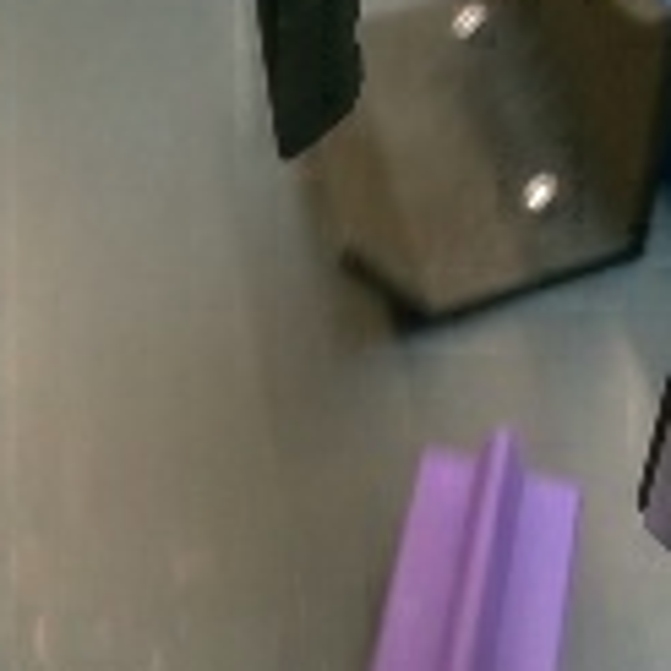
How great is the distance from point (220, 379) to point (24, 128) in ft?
0.421

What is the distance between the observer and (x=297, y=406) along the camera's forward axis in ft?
0.886

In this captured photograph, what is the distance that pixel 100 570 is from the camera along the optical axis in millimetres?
250

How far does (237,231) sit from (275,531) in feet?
0.309

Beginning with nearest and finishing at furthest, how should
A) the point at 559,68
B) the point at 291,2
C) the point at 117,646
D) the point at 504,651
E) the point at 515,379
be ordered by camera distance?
the point at 291,2 → the point at 504,651 → the point at 117,646 → the point at 515,379 → the point at 559,68

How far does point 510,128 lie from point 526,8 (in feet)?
0.170

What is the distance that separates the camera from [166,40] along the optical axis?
366mm

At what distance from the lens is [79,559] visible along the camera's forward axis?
0.252 metres

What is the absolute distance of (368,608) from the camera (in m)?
0.234

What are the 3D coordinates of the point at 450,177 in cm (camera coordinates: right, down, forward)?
(4.1, -4.2, 30.3)

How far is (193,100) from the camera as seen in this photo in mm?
347

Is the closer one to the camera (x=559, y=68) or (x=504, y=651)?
(x=504, y=651)

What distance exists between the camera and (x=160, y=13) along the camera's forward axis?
376 millimetres

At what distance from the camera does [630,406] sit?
0.256 metres

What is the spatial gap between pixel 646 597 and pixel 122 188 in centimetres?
21.4

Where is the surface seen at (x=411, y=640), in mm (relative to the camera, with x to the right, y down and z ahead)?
(18, 54, 197)

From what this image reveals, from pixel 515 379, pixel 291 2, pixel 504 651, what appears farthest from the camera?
pixel 515 379

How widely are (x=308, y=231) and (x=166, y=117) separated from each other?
7.5 centimetres

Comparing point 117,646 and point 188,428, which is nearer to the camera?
point 117,646

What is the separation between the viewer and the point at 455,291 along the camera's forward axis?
10.91 inches

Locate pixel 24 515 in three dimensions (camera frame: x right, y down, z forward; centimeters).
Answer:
(-9.2, 4.1, 26.2)

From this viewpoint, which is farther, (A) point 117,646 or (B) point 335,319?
(B) point 335,319

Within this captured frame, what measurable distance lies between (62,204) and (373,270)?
0.427 feet
